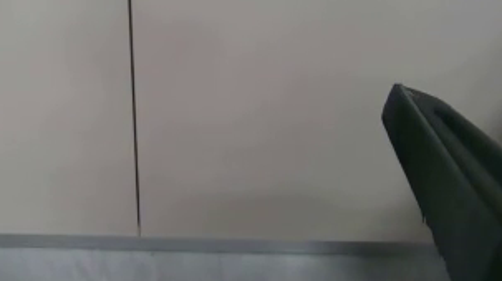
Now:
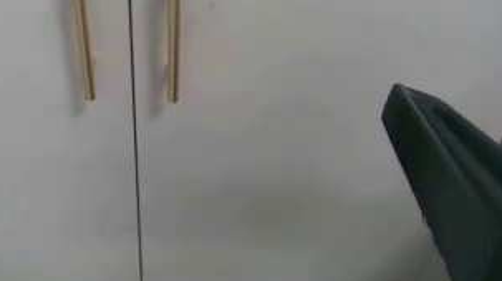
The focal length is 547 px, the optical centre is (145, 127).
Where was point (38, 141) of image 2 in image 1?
[10, 6]
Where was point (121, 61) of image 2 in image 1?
out of view
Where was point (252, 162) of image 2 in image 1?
[273, 34]
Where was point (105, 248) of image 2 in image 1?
[95, 163]
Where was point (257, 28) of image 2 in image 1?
out of view
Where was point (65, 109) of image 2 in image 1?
out of view
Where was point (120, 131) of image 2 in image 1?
out of view
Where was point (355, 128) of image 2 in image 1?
out of view
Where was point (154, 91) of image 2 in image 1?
out of view
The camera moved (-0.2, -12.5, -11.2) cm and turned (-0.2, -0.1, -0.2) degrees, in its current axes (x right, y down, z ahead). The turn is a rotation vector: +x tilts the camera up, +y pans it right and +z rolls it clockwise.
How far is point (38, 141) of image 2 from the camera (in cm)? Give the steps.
Match in image 1: (10, 6)
Lens distortion: small
Without the rotation = (10, 6) rotated by (0.2, 0.1, 0.2) degrees = (11, 4)
Parallax in y = 4 - 141 = -137 px
Pixels from centre = 4 - 127 = -123 px
Depth = (focal length · move down - pixels from centre · move ahead) / parallax = (547 · (-12.5) - (-123) · (-11.2)) / (-137) = (-6837.5 - 1377.6) / (-137) = -8215.1 / (-137) = 60.0 cm
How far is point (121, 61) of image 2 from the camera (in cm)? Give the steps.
Match in image 1: out of view, so can't triangulate
Estimated depth ≈ 51.4 cm
